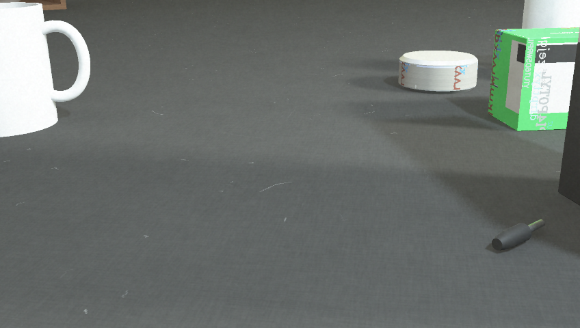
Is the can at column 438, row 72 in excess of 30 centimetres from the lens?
yes
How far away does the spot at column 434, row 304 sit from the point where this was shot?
26.7 centimetres, roughly.
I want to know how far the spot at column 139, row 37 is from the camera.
Maybe 116.3 centimetres.
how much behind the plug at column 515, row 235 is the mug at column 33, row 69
Close to 22.0 centimetres.
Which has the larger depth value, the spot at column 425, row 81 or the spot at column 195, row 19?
The spot at column 195, row 19, I'd say.
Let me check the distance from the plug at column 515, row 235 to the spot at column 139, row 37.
That's roughly 97.6 centimetres.
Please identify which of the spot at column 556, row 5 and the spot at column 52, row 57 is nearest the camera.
the spot at column 556, row 5
